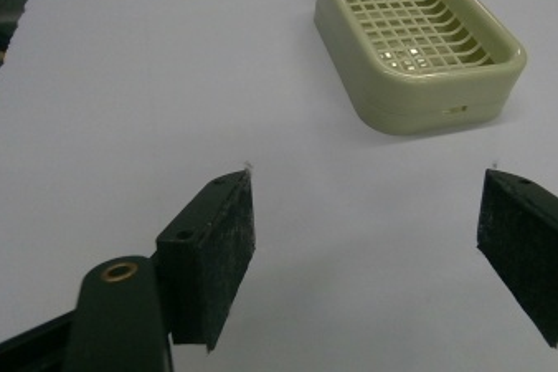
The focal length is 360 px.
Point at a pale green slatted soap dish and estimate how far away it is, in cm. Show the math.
Position in the image: (428, 57)
Edge pixels: (331, 54), (525, 54)
Size in pixels = 525 - 331 = 194 px
True size ≈ 10.1 cm
Distance = focal length * true size / size in pixels = 360 * 10.1 / 194 = 18.7 cm
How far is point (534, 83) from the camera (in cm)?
21.9
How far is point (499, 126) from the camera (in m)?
0.193
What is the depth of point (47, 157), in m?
0.156
